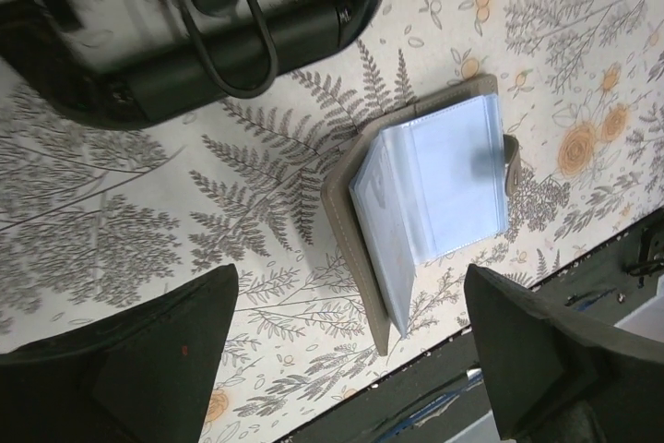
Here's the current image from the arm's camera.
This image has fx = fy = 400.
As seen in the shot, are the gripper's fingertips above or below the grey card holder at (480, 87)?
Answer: below
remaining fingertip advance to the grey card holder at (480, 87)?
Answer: 13.0 centimeters
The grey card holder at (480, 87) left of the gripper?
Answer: no
